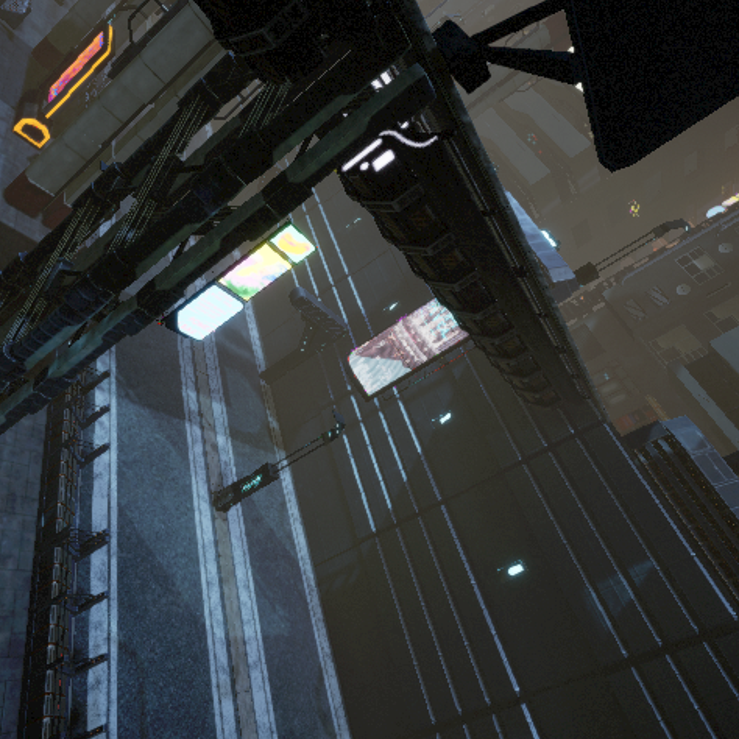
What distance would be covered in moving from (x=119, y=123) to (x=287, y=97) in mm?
8813

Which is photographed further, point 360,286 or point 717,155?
point 717,155

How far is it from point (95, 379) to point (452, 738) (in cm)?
1474

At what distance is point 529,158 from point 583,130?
4.47 m

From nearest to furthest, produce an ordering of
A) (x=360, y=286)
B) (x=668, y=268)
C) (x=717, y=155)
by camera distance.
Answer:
(x=360, y=286), (x=668, y=268), (x=717, y=155)

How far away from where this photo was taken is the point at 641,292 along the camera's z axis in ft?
92.5

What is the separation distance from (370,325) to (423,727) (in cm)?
1489

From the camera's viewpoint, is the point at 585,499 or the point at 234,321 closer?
the point at 585,499

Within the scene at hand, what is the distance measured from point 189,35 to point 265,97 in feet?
29.5

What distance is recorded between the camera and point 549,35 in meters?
28.0

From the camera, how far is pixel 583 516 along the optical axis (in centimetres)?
1541

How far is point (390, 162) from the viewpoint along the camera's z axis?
24.7 ft

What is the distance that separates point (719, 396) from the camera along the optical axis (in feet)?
77.3

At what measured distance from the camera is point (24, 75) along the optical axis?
66.6 feet

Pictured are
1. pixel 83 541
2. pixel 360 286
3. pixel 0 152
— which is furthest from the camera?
pixel 360 286

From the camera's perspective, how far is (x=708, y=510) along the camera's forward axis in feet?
47.2

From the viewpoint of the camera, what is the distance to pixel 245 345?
24462mm

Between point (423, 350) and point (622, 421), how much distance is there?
45.7ft

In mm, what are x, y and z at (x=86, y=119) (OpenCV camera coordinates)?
(-8539, -7552, 14562)

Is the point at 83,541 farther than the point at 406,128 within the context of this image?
Yes

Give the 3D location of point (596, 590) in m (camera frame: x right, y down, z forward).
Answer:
(6.45, 6.28, 14.63)

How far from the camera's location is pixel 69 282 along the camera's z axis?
10.8m

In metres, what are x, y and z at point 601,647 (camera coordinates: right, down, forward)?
(6.29, 7.58, 14.03)
